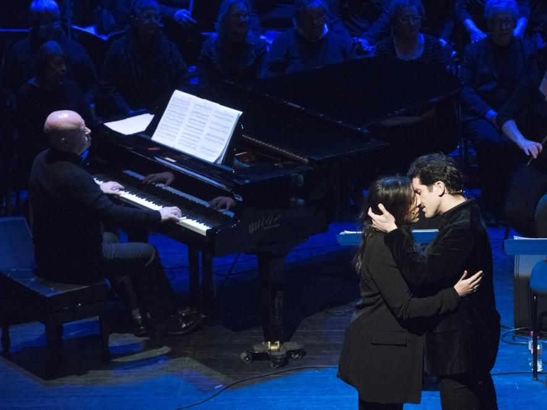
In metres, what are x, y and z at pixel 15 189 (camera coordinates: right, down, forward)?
(-2.26, -0.13, 15.73)

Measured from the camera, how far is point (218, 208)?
9.45m

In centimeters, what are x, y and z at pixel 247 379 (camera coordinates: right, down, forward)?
(-13, 90, 927)

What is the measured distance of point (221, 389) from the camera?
9.05 m

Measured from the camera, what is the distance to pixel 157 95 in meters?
14.2

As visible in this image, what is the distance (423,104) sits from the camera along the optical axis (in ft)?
38.1

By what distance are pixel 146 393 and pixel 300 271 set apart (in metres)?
3.90

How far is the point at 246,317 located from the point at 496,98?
3.92m

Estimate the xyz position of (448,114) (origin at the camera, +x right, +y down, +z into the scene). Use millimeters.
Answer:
(1195, -618, 12304)

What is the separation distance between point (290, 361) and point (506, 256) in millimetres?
3684

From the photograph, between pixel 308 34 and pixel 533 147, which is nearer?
pixel 533 147

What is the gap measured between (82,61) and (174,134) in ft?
13.7

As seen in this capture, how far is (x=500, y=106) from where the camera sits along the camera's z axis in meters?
14.1

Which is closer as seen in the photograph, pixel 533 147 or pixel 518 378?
pixel 518 378

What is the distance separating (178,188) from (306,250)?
373 cm

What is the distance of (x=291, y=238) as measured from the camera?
31.2 feet

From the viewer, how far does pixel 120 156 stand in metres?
10.9

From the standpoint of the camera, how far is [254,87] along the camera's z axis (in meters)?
11.5

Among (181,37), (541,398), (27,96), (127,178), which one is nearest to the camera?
(541,398)

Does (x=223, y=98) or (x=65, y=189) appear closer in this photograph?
(x=65, y=189)

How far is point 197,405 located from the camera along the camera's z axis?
28.6 ft

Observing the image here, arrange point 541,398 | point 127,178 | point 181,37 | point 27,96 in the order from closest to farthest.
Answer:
point 541,398
point 127,178
point 27,96
point 181,37

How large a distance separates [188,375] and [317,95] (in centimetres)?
275
